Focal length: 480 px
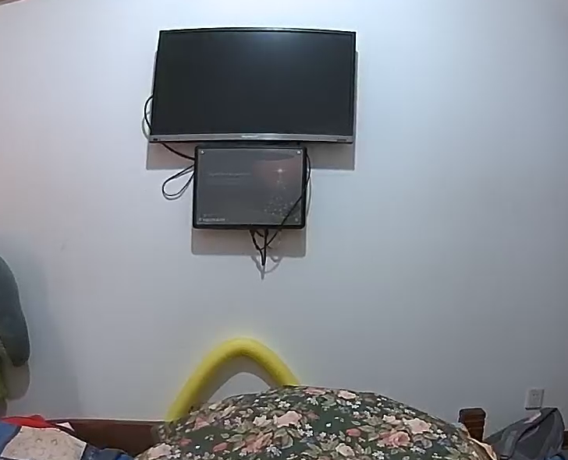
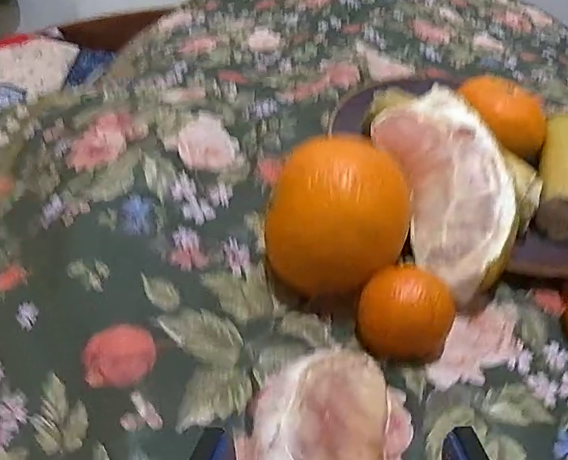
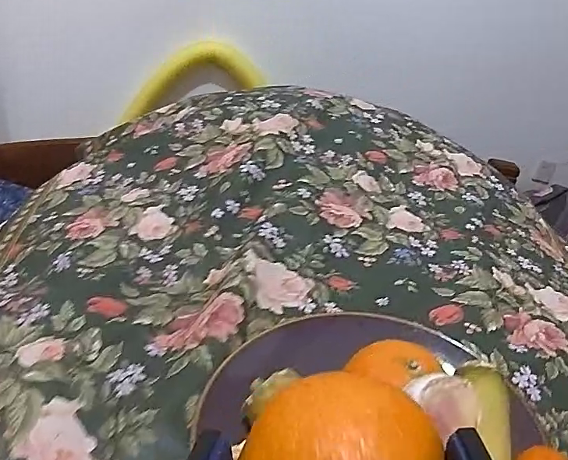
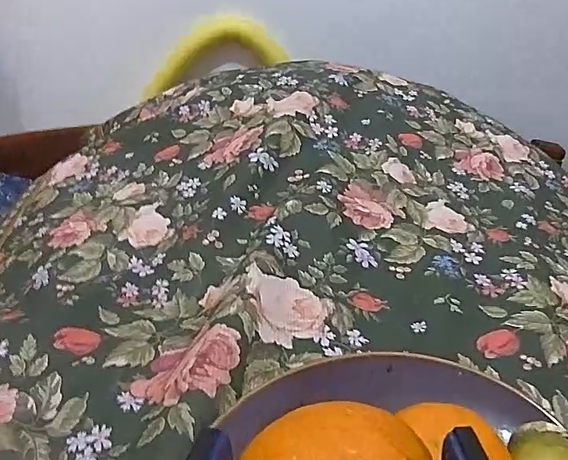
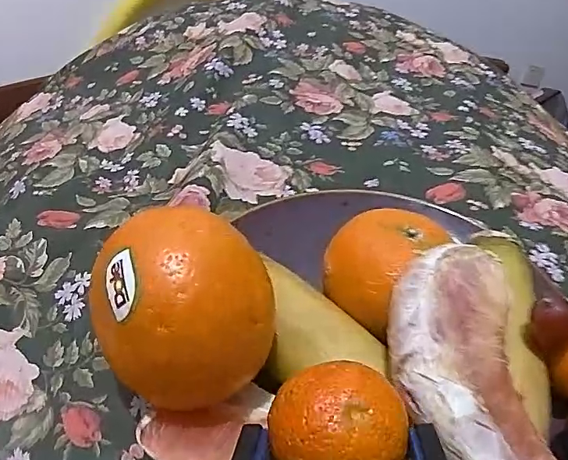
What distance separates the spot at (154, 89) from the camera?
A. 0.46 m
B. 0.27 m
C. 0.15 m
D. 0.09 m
A
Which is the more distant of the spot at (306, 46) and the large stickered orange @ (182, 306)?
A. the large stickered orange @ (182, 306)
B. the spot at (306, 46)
B
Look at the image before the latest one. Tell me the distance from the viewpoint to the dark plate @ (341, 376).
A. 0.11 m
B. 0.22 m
B
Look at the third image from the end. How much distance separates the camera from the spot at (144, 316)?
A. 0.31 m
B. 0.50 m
A
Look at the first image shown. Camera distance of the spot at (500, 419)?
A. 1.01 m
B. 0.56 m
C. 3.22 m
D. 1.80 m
D
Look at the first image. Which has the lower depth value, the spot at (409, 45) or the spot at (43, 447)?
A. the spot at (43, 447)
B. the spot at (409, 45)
A
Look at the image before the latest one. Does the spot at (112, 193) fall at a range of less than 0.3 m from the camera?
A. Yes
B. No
B
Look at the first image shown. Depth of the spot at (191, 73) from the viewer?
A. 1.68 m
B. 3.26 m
A
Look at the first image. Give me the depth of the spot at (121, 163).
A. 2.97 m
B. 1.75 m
B
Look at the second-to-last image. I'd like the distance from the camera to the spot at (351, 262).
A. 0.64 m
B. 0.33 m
B
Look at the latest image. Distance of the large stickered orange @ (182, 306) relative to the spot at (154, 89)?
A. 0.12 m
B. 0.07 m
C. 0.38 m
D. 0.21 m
C
